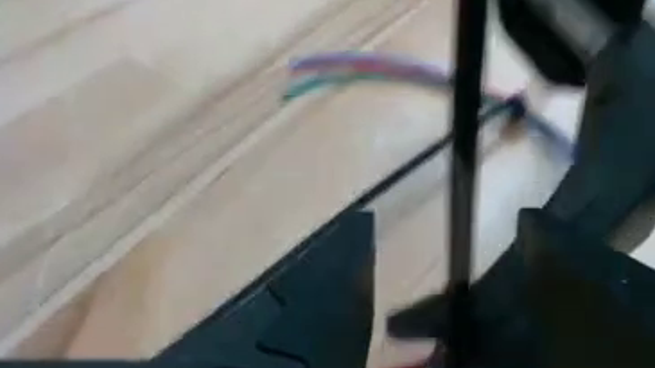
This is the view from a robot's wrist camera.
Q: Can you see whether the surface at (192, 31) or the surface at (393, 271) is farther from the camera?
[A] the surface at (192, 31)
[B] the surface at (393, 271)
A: A
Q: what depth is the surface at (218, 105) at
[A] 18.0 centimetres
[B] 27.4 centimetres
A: B
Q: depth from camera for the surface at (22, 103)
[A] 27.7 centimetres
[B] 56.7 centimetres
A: A
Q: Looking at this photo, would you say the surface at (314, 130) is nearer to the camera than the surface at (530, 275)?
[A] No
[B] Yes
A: A
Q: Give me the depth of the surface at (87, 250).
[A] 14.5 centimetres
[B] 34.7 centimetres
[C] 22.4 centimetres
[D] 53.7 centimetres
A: C
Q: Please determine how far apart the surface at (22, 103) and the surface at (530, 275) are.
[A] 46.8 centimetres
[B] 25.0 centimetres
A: B
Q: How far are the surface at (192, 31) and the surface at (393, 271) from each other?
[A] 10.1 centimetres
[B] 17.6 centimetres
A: B
